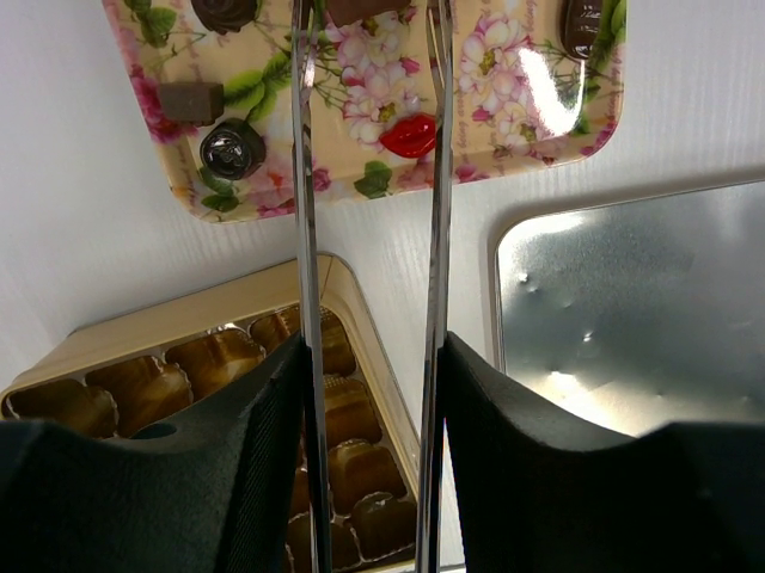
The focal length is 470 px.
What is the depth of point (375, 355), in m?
0.25
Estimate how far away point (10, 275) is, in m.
0.26
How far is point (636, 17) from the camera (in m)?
0.21
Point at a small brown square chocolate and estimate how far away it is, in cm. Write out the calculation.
Location: (189, 102)
Edge pixels: (160, 103), (222, 103)
Span in the image = 222 - 160 = 62 px
Physical span ~ 2.6 cm
Distance = focal length * physical span / span in the image = 470 * 2.6 / 62 = 19.7 cm
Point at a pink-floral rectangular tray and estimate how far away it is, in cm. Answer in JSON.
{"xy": [538, 108], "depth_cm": 22.2}
